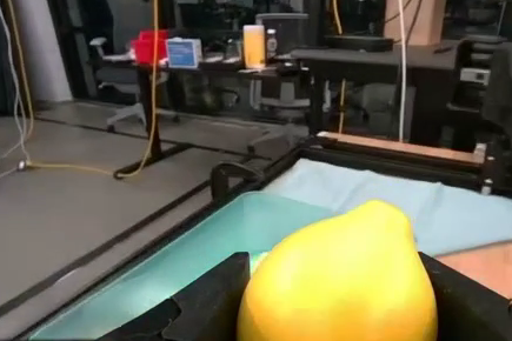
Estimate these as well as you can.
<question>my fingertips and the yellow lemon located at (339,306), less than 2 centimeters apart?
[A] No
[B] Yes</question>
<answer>A</answer>
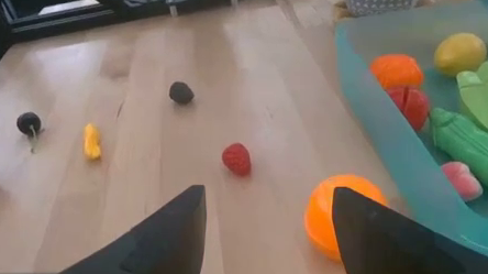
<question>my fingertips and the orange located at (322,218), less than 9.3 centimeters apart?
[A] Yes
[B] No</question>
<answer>B</answer>
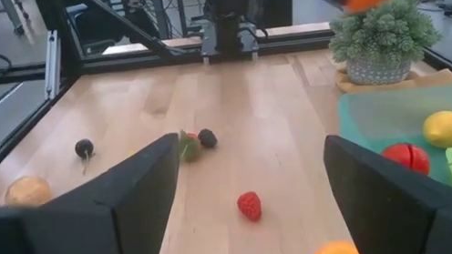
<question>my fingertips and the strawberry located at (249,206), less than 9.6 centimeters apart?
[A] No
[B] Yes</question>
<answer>A</answer>
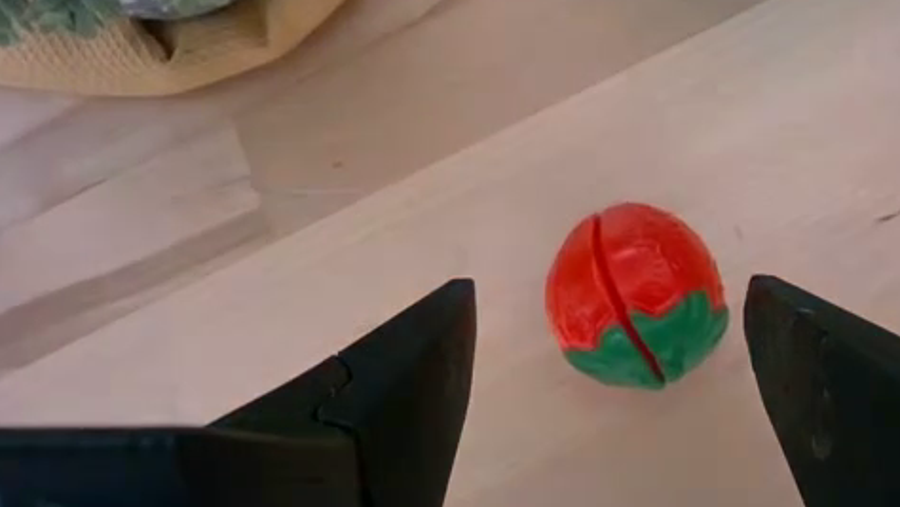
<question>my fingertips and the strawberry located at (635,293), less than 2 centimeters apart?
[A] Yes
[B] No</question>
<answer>B</answer>
